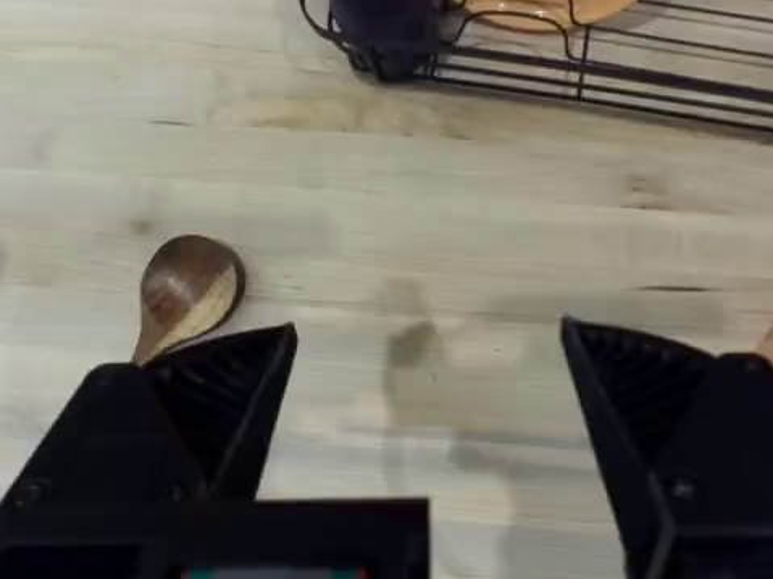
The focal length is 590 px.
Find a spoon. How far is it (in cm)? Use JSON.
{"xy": [186, 295], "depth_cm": 44.0}
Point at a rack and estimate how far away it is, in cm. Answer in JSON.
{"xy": [672, 71], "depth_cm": 44.9}
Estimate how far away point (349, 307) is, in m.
0.442
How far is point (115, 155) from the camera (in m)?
0.461
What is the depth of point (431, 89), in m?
0.455
